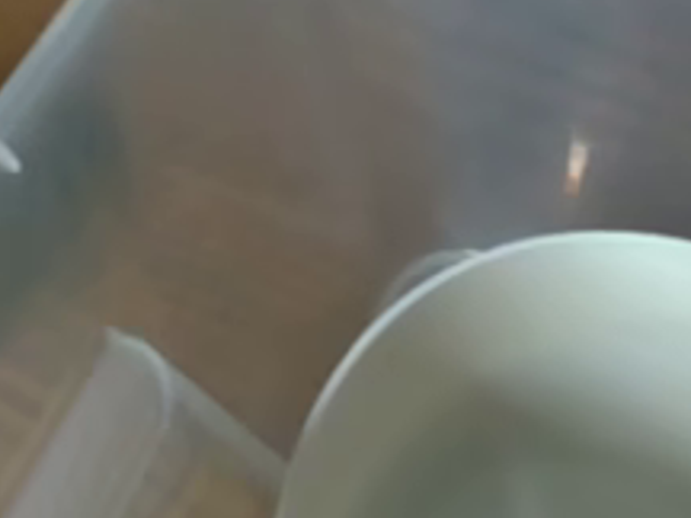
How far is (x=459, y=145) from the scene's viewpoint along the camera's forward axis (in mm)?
226

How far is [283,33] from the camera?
174 mm

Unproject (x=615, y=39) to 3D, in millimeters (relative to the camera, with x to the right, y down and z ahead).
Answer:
(47, -38, 178)

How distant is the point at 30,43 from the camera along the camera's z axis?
0.35m

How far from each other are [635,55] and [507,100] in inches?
1.31

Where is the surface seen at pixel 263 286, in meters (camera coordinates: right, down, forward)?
(-0.015, 0.005, 0.192)

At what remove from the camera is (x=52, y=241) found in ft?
0.47

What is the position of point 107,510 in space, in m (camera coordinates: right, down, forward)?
(-0.037, 0.038, 0.163)

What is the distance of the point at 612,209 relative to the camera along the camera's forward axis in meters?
0.22

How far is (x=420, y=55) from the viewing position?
0.20 metres

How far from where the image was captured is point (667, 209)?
212 mm

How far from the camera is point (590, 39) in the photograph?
0.594 feet

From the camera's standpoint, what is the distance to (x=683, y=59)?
17.5 centimetres
